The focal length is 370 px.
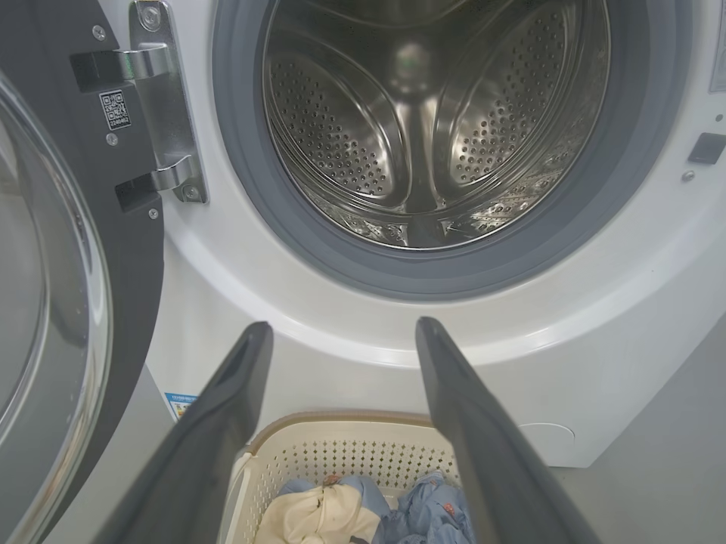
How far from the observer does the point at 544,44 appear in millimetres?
492

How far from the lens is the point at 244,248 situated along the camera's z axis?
1.080ft

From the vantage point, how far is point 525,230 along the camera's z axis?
341mm

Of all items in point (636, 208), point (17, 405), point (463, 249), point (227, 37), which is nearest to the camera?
point (17, 405)

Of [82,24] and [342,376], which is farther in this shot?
[342,376]

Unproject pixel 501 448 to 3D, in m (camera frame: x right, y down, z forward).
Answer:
(0.024, 0.031, 0.067)

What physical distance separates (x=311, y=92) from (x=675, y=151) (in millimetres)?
440

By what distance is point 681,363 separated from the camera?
372mm

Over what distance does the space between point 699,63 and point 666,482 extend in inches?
21.88

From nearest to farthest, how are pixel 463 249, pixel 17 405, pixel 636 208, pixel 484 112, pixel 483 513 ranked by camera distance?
pixel 483 513
pixel 17 405
pixel 636 208
pixel 463 249
pixel 484 112

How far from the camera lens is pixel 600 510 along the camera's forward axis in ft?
1.59

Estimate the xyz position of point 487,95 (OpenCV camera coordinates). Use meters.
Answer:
(0.178, -0.254, 0.534)

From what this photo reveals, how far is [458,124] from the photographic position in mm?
564

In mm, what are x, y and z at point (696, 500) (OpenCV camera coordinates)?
(450, 310, 500)

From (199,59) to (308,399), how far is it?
35.2cm

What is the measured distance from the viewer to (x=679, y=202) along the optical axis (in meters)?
0.29

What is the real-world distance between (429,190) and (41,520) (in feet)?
1.95

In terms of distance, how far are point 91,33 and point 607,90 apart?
0.33 meters

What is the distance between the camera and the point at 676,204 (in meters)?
0.29

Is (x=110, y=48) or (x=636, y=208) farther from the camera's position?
(x=636, y=208)

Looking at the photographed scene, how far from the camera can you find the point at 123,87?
20.9cm

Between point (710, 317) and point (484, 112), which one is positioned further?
point (484, 112)

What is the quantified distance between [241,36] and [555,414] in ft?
1.56
